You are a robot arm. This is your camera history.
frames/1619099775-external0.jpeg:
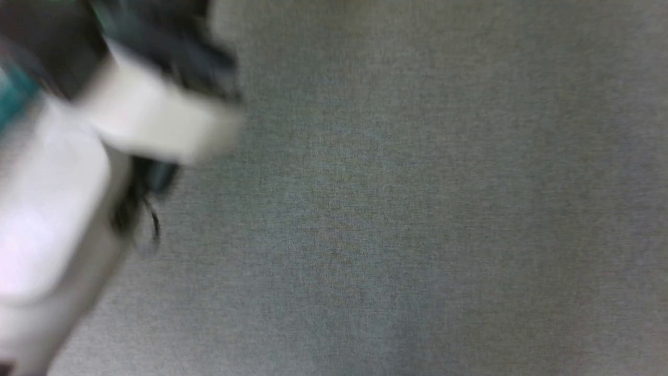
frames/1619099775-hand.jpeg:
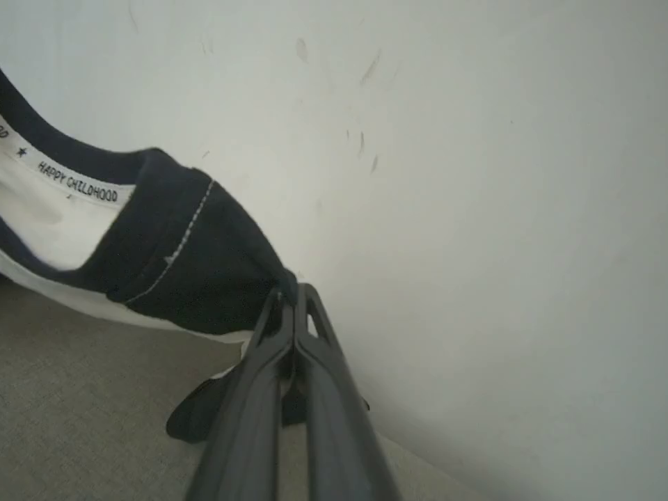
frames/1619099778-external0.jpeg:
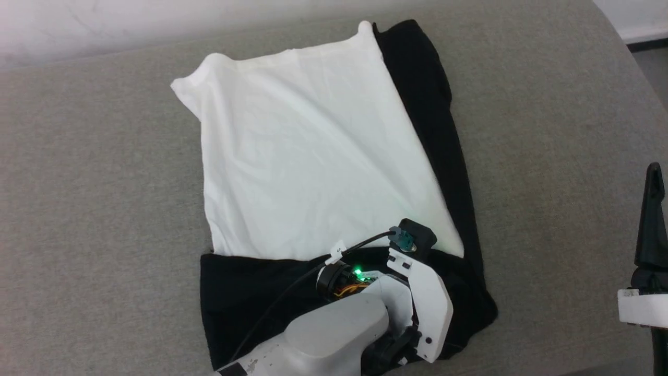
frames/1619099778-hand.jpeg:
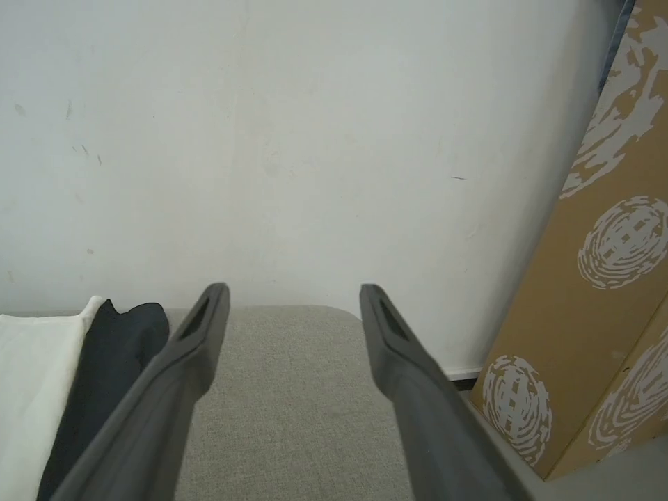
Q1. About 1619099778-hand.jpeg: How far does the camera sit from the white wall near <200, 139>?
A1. 0.51 m.

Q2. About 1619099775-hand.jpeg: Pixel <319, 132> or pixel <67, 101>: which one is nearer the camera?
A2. Pixel <319, 132>.

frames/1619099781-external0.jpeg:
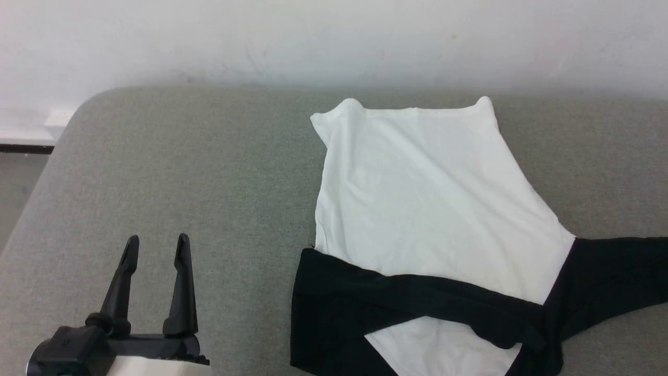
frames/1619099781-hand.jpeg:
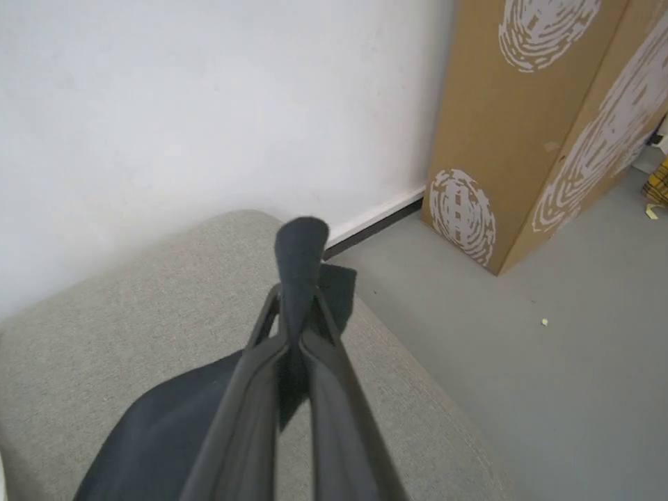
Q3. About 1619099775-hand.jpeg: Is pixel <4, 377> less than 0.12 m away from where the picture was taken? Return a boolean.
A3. False

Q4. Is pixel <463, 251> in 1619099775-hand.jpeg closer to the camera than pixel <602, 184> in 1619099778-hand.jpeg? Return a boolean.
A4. True

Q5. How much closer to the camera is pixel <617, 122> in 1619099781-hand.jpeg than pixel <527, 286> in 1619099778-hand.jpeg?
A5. 0.20 m.

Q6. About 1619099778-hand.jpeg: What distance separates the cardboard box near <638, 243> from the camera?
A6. 0.64 m.

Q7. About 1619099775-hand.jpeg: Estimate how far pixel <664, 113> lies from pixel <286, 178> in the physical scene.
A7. 0.28 m.

